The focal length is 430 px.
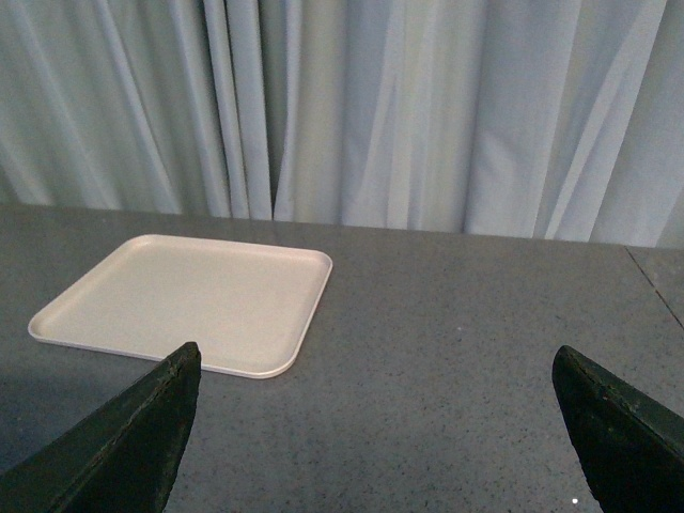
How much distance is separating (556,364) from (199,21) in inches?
24.20

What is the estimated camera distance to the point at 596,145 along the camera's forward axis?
1.731ft

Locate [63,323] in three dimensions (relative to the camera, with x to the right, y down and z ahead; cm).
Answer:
(-32.2, 7.1, 48.6)

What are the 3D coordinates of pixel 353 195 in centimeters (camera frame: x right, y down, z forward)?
(1.6, -10.1, 64.4)

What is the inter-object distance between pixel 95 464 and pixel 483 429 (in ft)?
1.173

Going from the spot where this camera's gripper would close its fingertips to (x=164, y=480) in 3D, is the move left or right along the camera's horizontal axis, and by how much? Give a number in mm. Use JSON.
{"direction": "left", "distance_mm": 43}

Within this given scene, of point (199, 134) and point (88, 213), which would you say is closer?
point (199, 134)

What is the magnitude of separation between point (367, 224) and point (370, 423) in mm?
365

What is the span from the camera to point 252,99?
23.18 inches

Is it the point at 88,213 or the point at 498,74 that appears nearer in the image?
the point at 498,74

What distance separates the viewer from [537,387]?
1.314 ft

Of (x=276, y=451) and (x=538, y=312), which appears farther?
(x=538, y=312)

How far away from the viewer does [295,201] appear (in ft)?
2.251

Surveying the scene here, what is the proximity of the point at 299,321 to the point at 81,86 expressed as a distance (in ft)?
1.685

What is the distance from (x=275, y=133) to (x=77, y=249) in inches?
13.59

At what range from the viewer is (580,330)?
467 mm

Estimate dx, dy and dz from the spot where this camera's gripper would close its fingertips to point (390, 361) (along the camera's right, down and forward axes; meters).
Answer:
(0.041, 0.079, 0.330)

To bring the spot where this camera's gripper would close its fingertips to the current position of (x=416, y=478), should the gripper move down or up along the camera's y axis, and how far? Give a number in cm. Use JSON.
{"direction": "down", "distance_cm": 14.5}

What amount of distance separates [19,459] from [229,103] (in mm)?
473

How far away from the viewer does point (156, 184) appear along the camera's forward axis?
2.320ft

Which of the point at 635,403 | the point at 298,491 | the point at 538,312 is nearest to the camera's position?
the point at 635,403

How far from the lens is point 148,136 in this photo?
2.151 feet

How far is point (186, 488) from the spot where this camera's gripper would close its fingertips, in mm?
297

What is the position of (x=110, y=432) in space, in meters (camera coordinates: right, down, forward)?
(-0.038, 0.028, 0.069)

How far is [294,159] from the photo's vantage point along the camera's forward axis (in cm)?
63.7

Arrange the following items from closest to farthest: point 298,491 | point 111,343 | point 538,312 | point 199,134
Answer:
point 298,491, point 111,343, point 538,312, point 199,134

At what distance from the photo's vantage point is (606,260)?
0.594 meters
